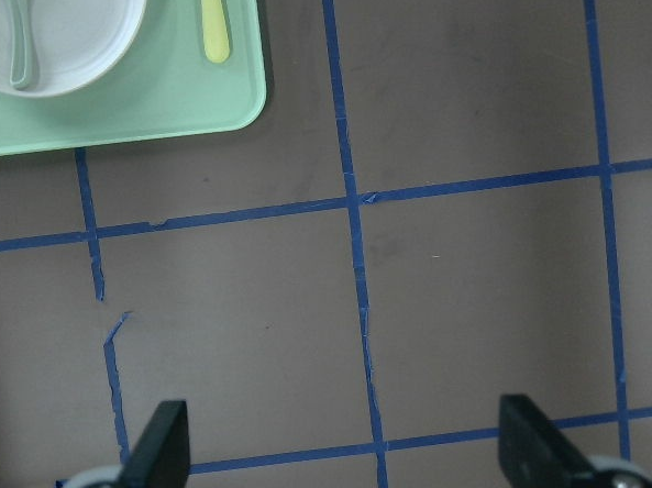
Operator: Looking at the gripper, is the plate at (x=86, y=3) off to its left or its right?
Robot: left
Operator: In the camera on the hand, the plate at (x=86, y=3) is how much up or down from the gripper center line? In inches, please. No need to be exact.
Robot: up 9
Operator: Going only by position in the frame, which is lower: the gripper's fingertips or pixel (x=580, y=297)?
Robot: the gripper's fingertips
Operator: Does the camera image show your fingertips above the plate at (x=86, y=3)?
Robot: no
